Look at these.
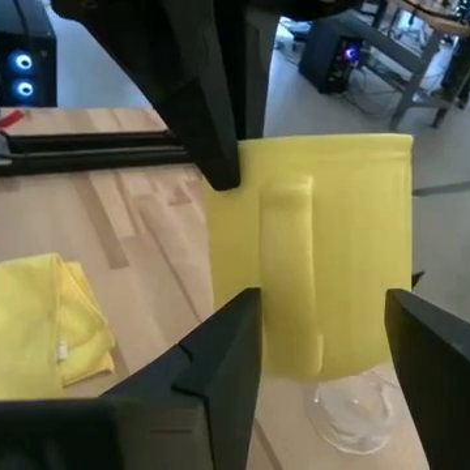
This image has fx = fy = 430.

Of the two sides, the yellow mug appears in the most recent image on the right.
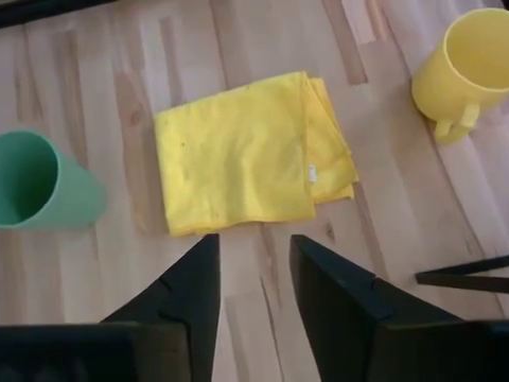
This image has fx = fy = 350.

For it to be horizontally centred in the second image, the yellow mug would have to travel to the left.
